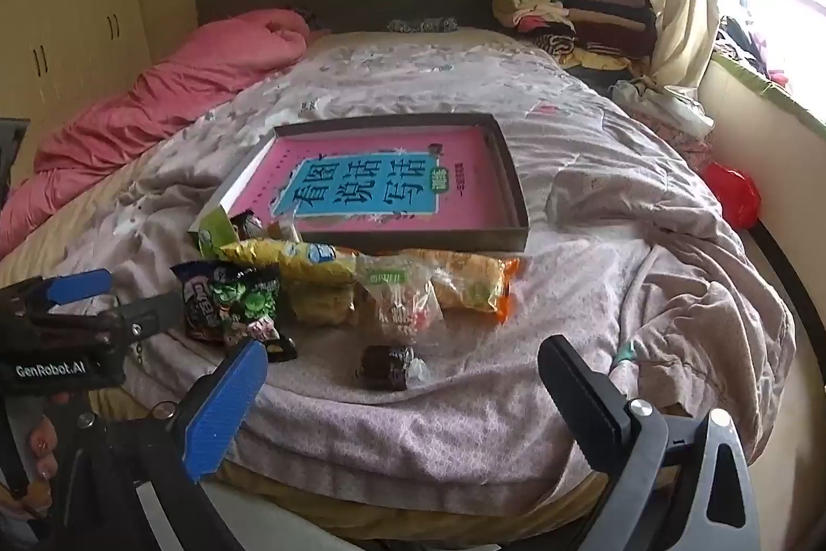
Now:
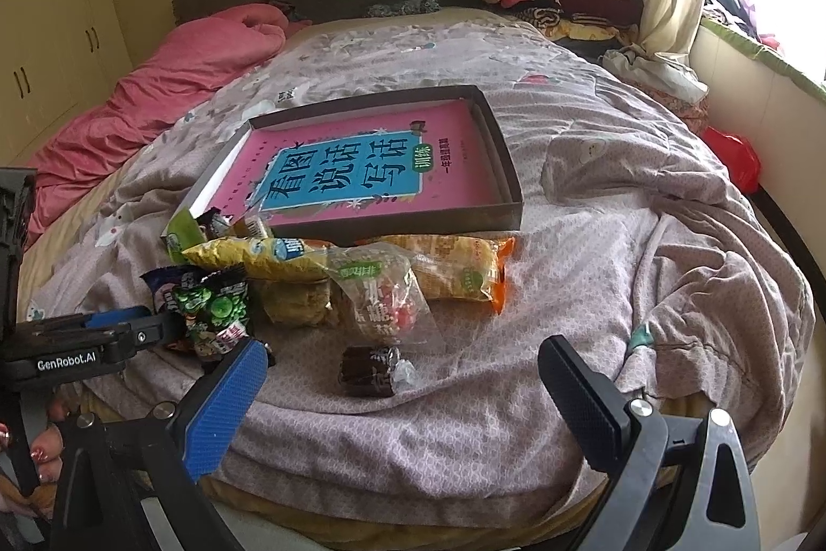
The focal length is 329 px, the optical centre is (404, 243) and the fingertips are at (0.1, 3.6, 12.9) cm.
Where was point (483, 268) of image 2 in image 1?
[491, 283]
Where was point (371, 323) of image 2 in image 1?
[393, 324]
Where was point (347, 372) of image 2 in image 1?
[366, 366]
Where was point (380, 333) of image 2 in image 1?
[399, 333]
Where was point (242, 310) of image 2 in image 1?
[272, 305]
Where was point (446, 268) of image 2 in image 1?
[459, 281]
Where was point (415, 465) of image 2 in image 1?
[423, 450]
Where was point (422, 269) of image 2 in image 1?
[438, 280]
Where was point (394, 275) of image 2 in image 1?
[416, 283]
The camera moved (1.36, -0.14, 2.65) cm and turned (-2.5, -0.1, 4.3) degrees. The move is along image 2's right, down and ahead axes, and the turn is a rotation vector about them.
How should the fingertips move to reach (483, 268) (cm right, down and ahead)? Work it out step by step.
Same point in image 1: (491, 283)
Lens distortion: too large to triangulate
Depth ≈ 18.5 cm
Right of the camera = (x - centre x) × depth / focal length = (483 - 404) × 18.5 / 329 = 4.4 cm
Down from the camera = (y - centre y) × depth / focal length = (268 - 243) × 18.5 / 329 = 1.4 cm
From the fingertips = (right, down, depth) - fingertips = (4.4, 1.4, 18.5) - (0.1, 3.6, 12.9) = (4.3, -2.2, 5.6) cm
Between the fingers? no
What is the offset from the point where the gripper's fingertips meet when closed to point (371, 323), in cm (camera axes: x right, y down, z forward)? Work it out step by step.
Same point in image 1: (393, 324)
Lens distortion: small
Without the rotation = (393, 324) rotated by (2.5, 0.1, -4.3) degrees = (399, 310)
Shift in x = 399 - 371 = 28 px
Pixels from centre = 399 - 404 = -5 px
Depth = (focal length × move right - pixels from centre × move ahead) / shift = (329 × 1.36 - (-5) × 2.65) / 28 = (447.44 - (-13.25)) / 28 = 460.69 / 28 = 16.5 cm
Right of the camera = (x - centre x) × depth / focal length = (371 - 404) × 16.5 / 329 = -1.7 cm
Down from the camera = (y - centre y) × depth / focal length = (323 - 243) × 16.5 / 329 = 4.0 cm
From the fingertips = (right, down, depth) - fingertips = (-1.7, 4.0, 16.5) - (0.1, 3.6, 12.9) = (-1.8, 0.4, 3.6) cm
Between the fingers? no
